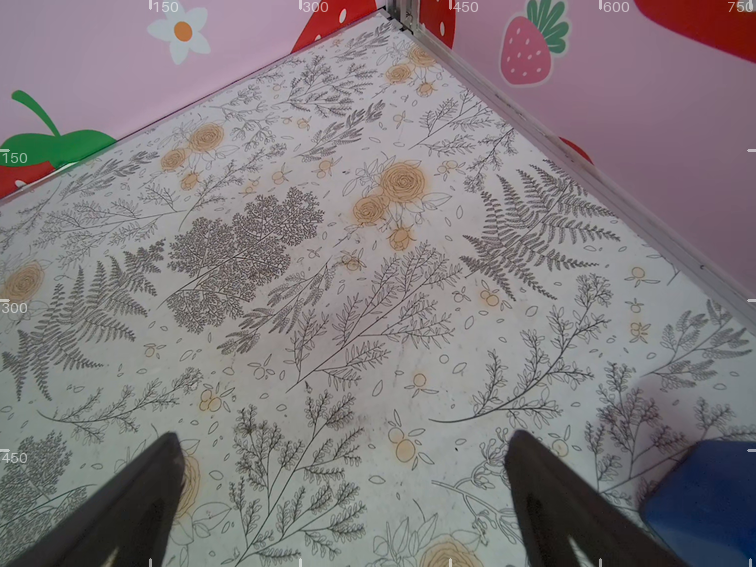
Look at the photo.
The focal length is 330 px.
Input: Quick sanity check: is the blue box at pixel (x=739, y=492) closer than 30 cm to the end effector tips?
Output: yes
